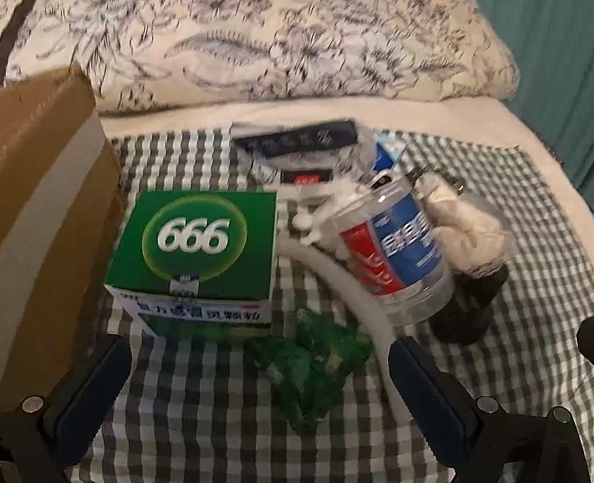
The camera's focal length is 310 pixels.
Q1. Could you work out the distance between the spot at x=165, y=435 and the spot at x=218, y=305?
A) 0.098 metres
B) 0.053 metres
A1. A)

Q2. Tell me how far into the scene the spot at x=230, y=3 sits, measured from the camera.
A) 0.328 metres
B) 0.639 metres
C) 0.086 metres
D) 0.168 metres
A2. A)

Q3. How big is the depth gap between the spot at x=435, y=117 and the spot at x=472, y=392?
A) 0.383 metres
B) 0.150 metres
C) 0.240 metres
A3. C)

